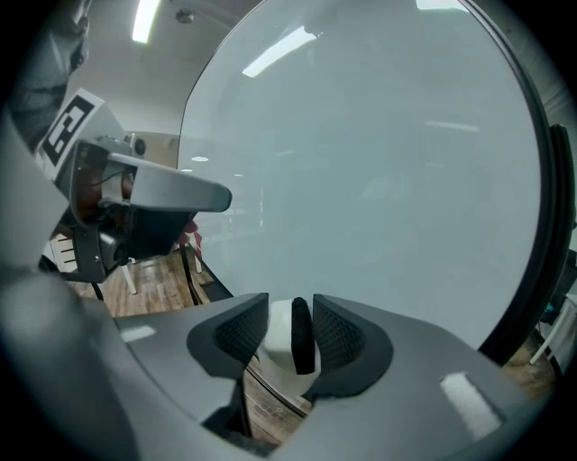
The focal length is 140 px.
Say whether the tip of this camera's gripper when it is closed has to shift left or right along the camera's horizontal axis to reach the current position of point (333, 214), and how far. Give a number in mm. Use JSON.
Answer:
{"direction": "right", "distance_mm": 47}

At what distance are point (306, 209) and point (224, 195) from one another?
81 millimetres

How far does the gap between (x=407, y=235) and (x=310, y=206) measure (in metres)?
0.091

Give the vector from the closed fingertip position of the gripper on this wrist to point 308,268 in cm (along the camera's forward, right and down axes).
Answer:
(4.6, 2.8, -0.6)

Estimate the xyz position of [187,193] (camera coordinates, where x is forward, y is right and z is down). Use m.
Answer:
(0.079, -0.071, -0.024)

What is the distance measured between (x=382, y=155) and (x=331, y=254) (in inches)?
3.94

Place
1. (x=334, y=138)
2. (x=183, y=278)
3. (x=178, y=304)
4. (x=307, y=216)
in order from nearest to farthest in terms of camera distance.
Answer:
1. (x=334, y=138)
2. (x=307, y=216)
3. (x=178, y=304)
4. (x=183, y=278)

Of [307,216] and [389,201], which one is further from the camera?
[307,216]

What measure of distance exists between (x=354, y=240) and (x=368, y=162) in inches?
2.67

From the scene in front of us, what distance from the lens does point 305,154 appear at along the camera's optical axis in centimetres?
13.3

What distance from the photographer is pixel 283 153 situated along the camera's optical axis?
0.495 feet

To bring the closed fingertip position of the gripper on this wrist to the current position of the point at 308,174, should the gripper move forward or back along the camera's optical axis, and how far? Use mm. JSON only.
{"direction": "forward", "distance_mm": 28}

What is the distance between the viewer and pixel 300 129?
131 millimetres

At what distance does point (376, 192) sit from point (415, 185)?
3.0cm

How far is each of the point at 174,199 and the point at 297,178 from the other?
0.115 metres

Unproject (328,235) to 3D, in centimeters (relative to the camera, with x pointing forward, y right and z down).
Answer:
(13.1, 3.7, 0.7)

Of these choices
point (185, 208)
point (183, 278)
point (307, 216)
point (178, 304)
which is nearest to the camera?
point (185, 208)

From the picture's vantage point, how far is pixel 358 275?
11.6 cm

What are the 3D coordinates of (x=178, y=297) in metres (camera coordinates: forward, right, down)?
(1.222, -1.306, 0.817)

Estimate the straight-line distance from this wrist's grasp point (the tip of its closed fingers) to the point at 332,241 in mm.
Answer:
66

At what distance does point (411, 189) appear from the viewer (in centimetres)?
7.9

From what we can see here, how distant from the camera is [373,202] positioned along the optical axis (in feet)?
0.327

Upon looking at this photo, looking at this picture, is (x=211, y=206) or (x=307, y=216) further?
(x=307, y=216)

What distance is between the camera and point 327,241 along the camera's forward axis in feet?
0.434

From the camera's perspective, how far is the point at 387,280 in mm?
99

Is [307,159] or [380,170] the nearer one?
[380,170]

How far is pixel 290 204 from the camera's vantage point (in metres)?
0.155
